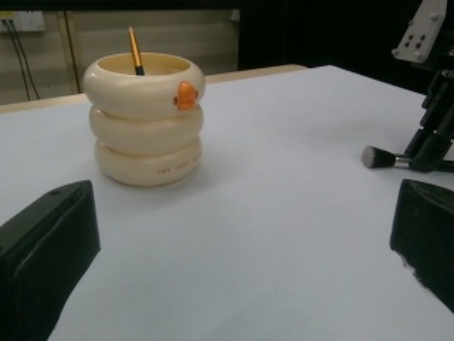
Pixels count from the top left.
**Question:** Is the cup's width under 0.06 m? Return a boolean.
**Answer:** False

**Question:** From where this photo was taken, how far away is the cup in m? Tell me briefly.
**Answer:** Along the camera's viewing axis, the cup is 0.240 m out.

